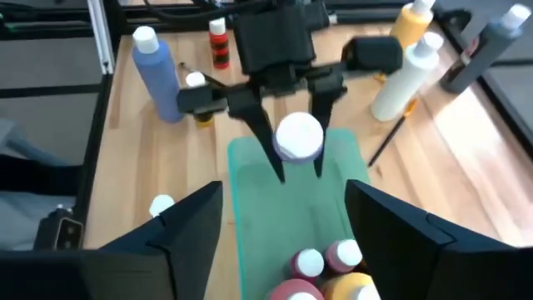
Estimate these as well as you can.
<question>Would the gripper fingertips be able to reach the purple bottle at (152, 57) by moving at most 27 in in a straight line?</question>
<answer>yes</answer>
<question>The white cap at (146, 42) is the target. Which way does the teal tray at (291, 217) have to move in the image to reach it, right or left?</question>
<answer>left</answer>
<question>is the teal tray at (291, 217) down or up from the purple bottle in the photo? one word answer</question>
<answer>down</answer>
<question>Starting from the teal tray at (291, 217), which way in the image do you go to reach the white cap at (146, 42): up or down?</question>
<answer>up</answer>
